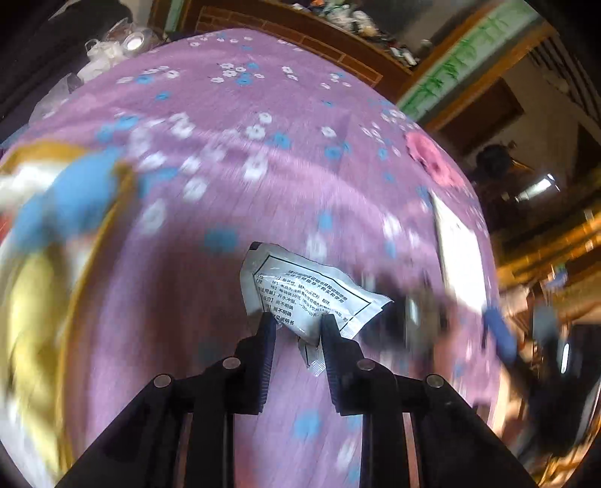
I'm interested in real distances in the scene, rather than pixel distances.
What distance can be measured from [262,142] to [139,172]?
13.5cm

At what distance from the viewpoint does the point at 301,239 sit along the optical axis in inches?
8.14

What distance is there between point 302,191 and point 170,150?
13.4cm

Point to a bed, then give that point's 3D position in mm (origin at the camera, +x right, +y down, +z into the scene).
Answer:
(263,180), at (-31, -75, 210)

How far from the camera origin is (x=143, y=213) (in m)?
0.15

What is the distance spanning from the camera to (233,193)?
191mm

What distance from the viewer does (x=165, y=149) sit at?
16.8cm

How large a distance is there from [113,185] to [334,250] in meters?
0.19

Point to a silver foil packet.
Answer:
[304,289]

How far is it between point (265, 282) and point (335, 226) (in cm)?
12.5

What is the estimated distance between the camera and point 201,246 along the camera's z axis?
164mm

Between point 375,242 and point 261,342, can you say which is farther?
point 375,242

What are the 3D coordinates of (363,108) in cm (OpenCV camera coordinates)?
(13.7, -30.7, 38.3)

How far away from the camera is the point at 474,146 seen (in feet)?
9.19

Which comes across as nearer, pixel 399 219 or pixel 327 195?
pixel 327 195

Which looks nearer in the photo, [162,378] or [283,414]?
[162,378]

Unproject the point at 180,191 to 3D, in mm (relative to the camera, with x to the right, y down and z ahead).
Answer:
(-97, -57, 169)

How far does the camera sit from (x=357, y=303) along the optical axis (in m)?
0.13

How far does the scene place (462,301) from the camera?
0.29m
